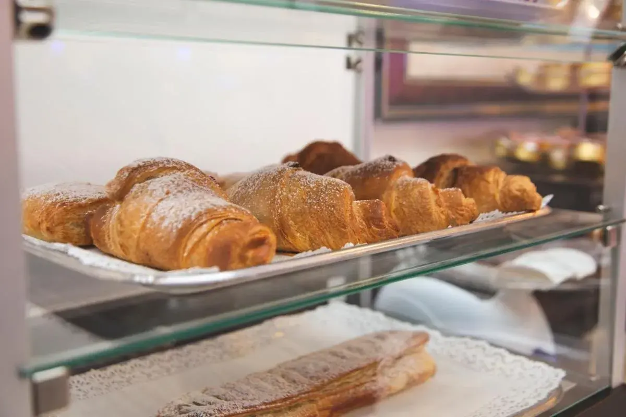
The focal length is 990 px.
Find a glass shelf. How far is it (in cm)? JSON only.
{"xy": [171, 319], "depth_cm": 65.8}
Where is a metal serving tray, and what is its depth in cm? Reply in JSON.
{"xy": [234, 278], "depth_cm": 67.9}
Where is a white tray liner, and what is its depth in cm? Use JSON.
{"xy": [139, 269], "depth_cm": 70.8}
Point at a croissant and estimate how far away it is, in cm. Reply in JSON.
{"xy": [177, 220], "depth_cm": 70.8}
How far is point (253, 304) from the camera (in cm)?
69.2
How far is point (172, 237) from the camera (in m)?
0.700
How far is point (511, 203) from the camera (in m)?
0.972
